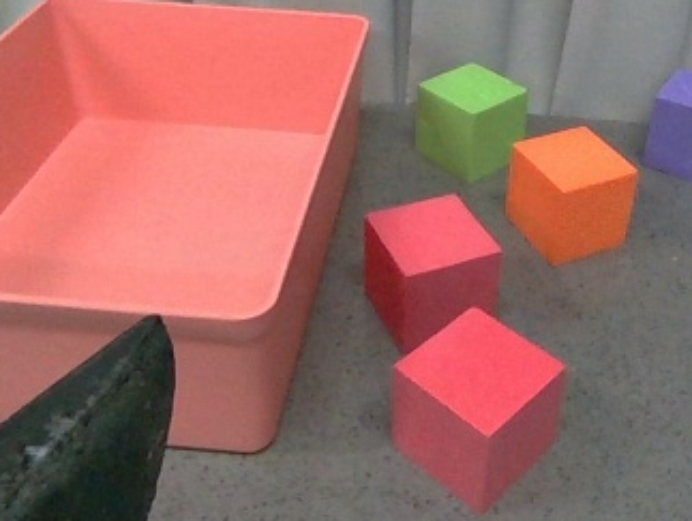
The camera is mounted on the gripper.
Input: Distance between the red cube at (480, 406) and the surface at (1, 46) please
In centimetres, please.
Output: 41.4 centimetres
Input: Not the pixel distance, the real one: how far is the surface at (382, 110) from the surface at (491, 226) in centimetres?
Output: 18.9 centimetres
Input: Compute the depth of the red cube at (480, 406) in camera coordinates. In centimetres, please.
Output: 38.6 centimetres
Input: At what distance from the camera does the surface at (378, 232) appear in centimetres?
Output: 48.7 centimetres
